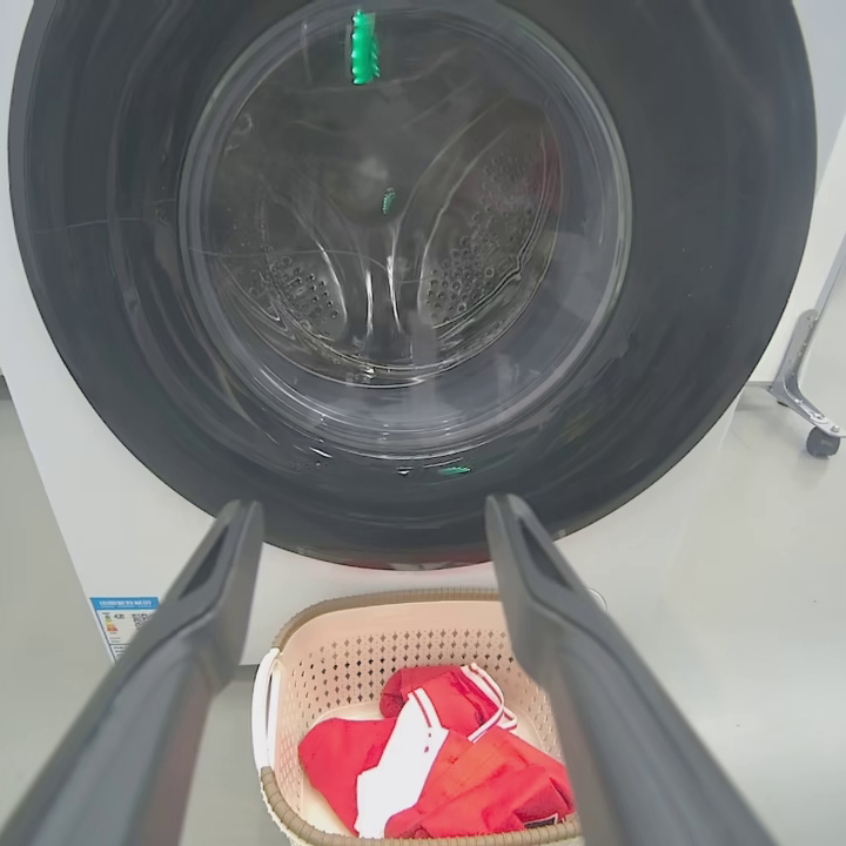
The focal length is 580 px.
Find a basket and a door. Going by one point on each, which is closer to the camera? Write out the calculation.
Basket: pixel (367, 606), depth ≈ 52.5 cm
Door: pixel (693, 234), depth ≈ 33.4 cm
Depths: 33.4 < 52.5
Closer to the camera: door
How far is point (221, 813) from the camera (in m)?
0.483
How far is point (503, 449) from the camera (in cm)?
41.9
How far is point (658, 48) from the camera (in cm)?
29.5
